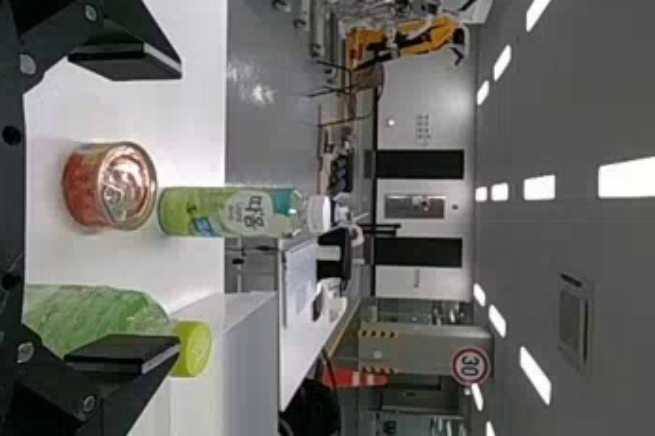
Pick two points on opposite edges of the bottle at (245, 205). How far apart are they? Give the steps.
Actual span ≈ 5.0 cm
Endpoints: (245, 187), (245, 236)
Span in the image = 236 − 187 = 49 px
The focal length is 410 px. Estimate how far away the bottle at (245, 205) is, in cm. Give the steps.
Distance = focal length × actual span ÷ span in the image = 410 × 5.0 ÷ 49 = 41.8 cm
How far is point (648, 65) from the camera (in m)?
2.44
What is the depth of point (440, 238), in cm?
778.0
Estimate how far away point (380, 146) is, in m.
7.62
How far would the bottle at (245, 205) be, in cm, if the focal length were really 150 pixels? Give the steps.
Distance = focal length × actual span ÷ span in the image = 150 × 5.0 ÷ 49 = 15.3 cm
